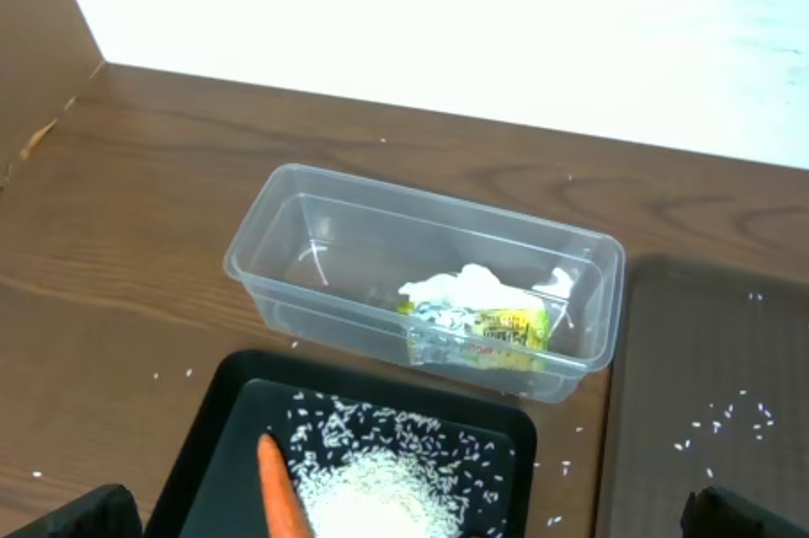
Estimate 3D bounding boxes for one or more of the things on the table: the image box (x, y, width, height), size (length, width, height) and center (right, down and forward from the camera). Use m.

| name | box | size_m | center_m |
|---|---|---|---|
| clear plastic container | [224, 165, 400, 238] | [0.323, 0.142, 0.099] | [0.017, 0.016, 0.522] |

